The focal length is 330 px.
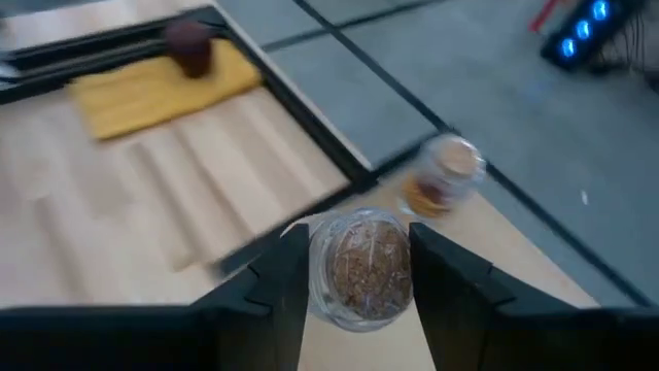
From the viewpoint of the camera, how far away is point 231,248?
0.36 m

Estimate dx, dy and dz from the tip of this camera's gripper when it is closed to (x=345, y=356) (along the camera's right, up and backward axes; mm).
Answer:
(-1, -78, -78)

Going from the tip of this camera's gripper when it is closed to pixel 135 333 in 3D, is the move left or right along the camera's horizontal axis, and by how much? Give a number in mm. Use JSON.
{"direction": "left", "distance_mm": 31}

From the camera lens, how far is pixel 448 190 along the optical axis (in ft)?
0.69

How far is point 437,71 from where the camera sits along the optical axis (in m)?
1.93

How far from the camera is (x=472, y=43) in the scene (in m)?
2.16

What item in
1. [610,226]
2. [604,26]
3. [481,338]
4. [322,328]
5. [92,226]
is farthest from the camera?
[604,26]

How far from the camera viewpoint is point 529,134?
175.6 cm

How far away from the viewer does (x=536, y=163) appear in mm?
1643

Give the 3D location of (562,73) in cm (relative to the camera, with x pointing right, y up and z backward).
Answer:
(150.3, 71.0, -213.0)

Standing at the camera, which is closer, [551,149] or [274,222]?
[274,222]

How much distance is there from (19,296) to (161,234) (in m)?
0.13

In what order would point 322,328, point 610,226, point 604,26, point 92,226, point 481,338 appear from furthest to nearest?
1. point 604,26
2. point 610,226
3. point 92,226
4. point 322,328
5. point 481,338

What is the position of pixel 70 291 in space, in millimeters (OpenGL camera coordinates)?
(-246, -102, -315)

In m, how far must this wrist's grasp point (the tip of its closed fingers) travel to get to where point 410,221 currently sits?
0.14

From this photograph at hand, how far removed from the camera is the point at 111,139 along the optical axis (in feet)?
1.36

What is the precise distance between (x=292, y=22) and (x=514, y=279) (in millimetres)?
2153

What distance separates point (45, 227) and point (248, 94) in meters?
0.29

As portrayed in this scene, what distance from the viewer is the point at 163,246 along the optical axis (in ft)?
1.16

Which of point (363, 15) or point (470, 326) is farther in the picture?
point (363, 15)

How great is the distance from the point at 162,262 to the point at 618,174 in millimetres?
2139

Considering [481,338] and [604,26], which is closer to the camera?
[481,338]

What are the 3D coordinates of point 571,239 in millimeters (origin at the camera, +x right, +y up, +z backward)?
(1044, -237, -1423)

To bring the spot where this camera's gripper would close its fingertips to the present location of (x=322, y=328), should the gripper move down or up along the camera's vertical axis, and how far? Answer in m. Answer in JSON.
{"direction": "down", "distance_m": 0.065}

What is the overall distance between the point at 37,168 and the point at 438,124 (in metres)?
1.60

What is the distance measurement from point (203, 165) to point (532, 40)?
8.660 ft

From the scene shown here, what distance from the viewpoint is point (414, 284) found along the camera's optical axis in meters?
0.10
